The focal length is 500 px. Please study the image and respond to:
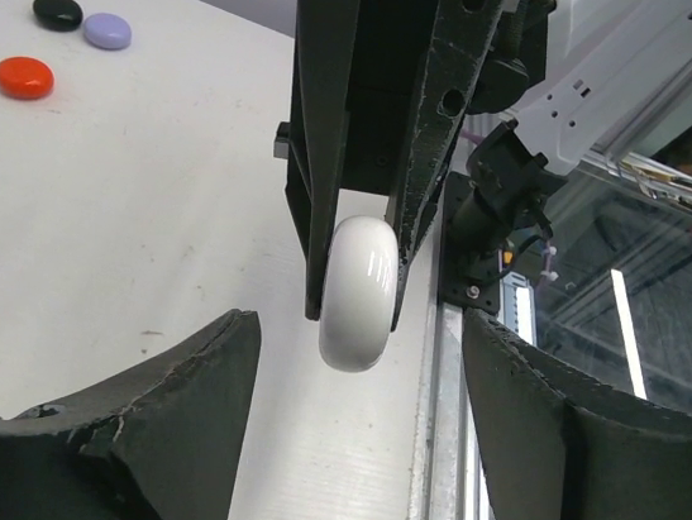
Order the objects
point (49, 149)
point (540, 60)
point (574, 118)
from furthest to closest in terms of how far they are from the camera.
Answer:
point (49, 149) → point (574, 118) → point (540, 60)

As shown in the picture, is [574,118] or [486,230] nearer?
[574,118]

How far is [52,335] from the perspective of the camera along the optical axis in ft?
1.229

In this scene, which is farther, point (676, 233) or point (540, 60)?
point (676, 233)

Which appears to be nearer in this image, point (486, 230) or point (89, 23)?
point (486, 230)

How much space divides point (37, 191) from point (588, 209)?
66.0 centimetres

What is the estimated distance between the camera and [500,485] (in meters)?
0.106

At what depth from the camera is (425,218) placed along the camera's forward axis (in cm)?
20.6

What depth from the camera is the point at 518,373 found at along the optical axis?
0.307 ft

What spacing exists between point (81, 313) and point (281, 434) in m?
0.183

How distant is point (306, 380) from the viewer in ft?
1.362

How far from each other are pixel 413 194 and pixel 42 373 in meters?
0.323

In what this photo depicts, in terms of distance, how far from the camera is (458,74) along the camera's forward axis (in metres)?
0.163

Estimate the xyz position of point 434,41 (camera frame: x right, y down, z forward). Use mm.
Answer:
(29, -71, 160)

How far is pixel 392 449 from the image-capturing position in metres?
0.403

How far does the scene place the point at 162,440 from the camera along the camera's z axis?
0.081m

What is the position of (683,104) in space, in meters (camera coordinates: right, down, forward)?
(0.524, -0.241, 0.747)

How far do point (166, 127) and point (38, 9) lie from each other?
202 millimetres

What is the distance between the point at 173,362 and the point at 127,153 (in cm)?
45.0

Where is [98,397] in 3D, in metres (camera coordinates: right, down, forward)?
(-0.041, 0.023, 0.082)

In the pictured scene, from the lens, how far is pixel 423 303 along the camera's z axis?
19.72 inches

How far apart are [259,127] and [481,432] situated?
0.508 meters

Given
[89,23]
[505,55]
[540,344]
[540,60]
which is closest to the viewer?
[505,55]
